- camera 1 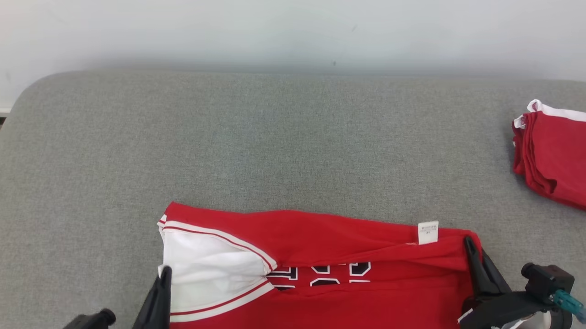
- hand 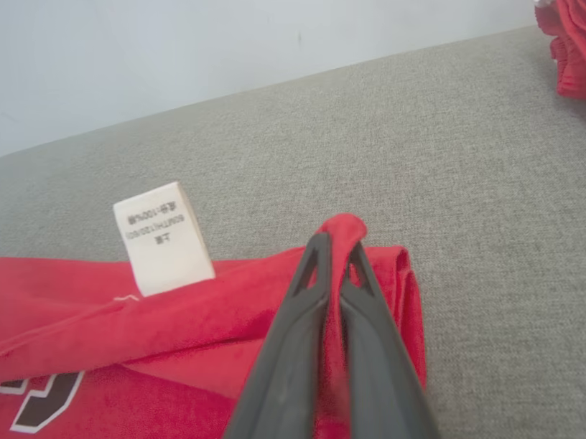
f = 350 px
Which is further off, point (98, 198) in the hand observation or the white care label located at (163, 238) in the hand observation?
Point (98, 198) in the hand observation is deeper.

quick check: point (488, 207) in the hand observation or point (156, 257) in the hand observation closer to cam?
Closer: point (156, 257) in the hand observation

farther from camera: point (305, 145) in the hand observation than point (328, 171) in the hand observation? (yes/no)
yes

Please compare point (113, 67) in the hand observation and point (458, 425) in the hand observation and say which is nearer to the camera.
It looks like point (458, 425) in the hand observation is nearer.

